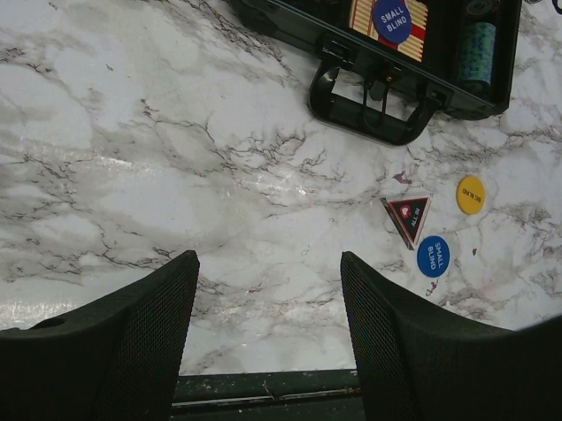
What's the depth to the point at <134, 371>? Measure in inches. Roughly is fine. Tell me briefly. Looking through the camera, the point at <134, 371> is about 3 in away.
What's the depth to the point at <208, 210>? Measure in inches. Roughly is fine. Tell me briefly. Looking through the camera, the point at <208, 210> is about 12 in away.
What's the depth to the point at <280, 77>? Measure in inches. Roughly is fine. Tell me briefly. Looking through the camera, the point at <280, 77> is about 13 in away.
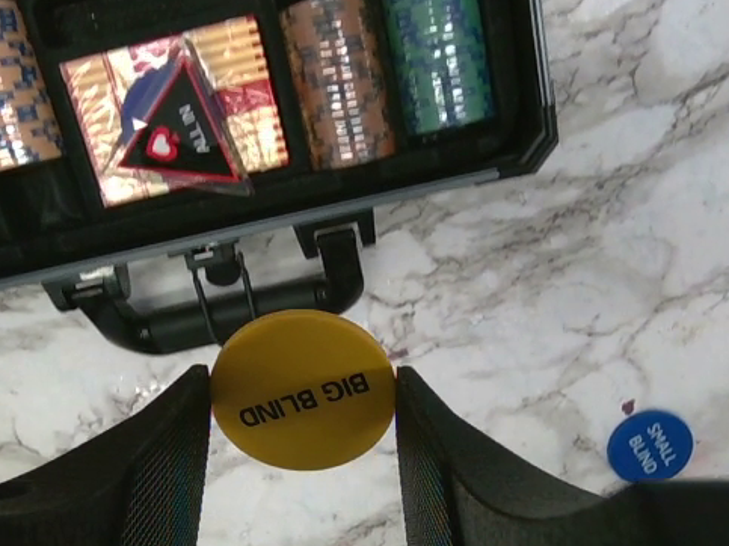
What's the depth to the point at <450, 498>? Measure in inches. Roughly is fine. Tell me briefly. Looking through the camera, the point at <450, 498> is about 3 in away.
What's the depth to the point at <473, 367>? Measure in inches. Roughly is fine. Tell me briefly. Looking through the camera, the point at <473, 367> is about 13 in away.
What's the depth to the point at <195, 356>? Measure in inches. Roughly is fine. Tell me briefly. Looking through the camera, the point at <195, 356> is about 13 in away.
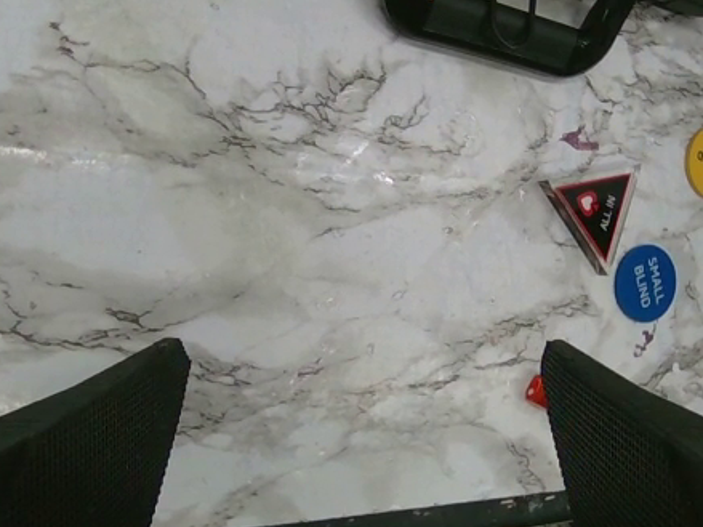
What's the depth to the point at <684, 345>? Measure in inches. Roughly is fine. Tell me briefly. Looking through the camera, the point at <684, 345> is about 16 in away.
What's the depth to the point at <191, 177>? Measure in inches. Roughly is fine. Tell me briefly. Looking through the camera, the point at <191, 177> is about 11 in away.
What's the depth to the point at <265, 220>? Measure in inches. Roughly is fine. Tell me briefly. Looking through the camera, the point at <265, 220> is about 12 in away.
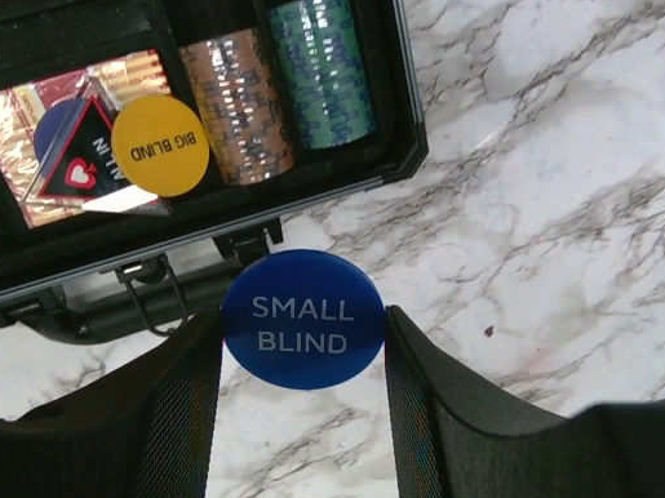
What's the depth to the point at <244, 8>? Measure in inches. Roughly is fine. Tell me briefly. Looking through the camera, the point at <244, 8> is about 10 in away.
What's the depth to the point at <72, 401>? Measure in inches. Roughly is fine. Tell me briefly. Looking through the camera, the point at <72, 401> is about 3 in away.
What's the depth to the point at <495, 186>? Measure in inches. Roughly is fine. Tell me briefly. Looking through the camera, the point at <495, 186> is about 13 in away.
